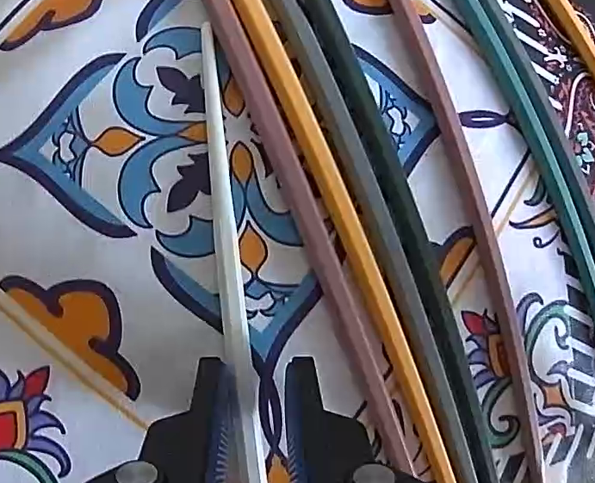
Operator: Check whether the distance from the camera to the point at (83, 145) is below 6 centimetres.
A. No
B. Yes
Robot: A.
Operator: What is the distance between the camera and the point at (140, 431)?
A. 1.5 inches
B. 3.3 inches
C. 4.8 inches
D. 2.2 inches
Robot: C.
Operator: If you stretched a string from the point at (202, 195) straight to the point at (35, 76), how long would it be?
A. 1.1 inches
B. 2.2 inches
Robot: B.
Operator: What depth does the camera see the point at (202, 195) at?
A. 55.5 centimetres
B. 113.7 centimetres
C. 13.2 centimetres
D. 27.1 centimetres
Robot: C.
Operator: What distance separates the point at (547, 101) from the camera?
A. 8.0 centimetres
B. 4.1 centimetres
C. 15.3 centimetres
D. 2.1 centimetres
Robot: C.
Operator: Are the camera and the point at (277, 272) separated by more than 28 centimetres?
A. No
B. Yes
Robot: A.
